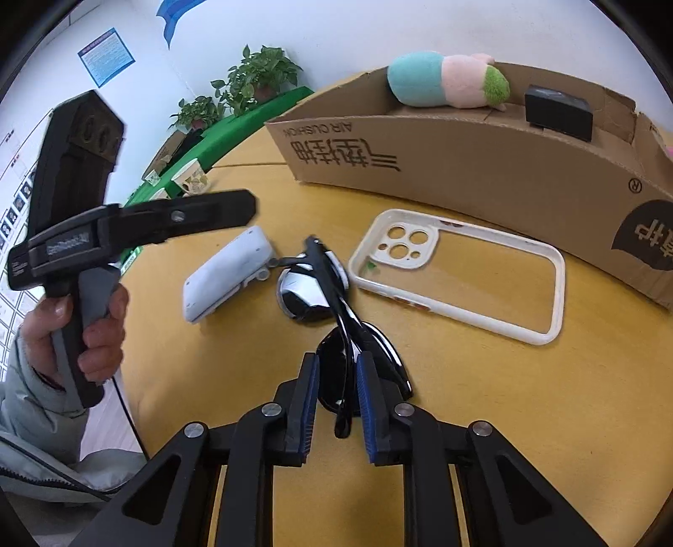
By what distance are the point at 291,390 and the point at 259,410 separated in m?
0.017

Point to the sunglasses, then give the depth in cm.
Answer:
(332, 303), 15.6 cm

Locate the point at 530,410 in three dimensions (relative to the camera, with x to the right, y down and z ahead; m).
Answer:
(0.102, 0.063, 0.098)

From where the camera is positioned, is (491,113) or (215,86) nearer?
(491,113)

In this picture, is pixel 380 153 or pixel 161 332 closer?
pixel 380 153

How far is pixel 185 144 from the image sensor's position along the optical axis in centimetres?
116.3

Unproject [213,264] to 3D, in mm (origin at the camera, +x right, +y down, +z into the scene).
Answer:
(-121, -26, 232)

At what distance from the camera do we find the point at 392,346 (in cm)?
14.1

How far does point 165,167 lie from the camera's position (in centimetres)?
111.3

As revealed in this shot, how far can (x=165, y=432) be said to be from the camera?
17.3 cm

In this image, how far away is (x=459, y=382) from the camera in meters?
0.124

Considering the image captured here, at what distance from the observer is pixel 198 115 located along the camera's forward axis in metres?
1.533

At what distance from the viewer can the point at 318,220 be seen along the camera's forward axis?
24.9cm

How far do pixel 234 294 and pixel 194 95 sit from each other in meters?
2.482

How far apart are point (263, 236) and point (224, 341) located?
4.00 inches

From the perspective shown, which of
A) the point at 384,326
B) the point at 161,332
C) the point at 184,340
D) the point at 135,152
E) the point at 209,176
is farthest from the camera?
the point at 135,152

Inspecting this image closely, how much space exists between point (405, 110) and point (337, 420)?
43.6 cm

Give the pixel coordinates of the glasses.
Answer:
(346, 336)

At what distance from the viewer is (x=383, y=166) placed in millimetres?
194
